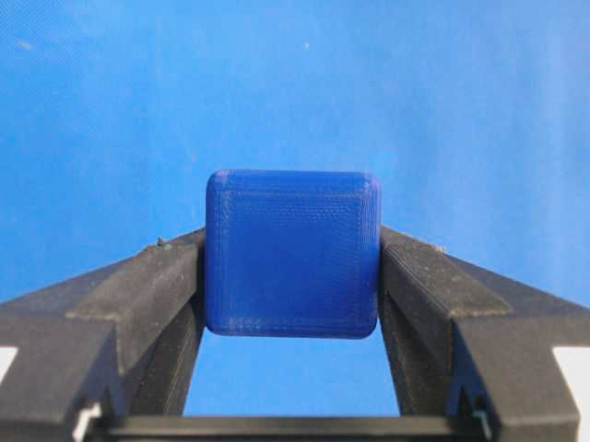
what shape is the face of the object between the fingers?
It's roughly square with rounded corners.
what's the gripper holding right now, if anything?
a blue block
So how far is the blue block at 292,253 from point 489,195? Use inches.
Around 6.7 inches
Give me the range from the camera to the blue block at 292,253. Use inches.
Around 5.2 inches
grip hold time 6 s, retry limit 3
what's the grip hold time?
The grip hold time is 6 s.
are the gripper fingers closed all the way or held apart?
They're held apart, with an object between them.
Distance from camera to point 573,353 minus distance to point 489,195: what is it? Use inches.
Around -7.3 inches
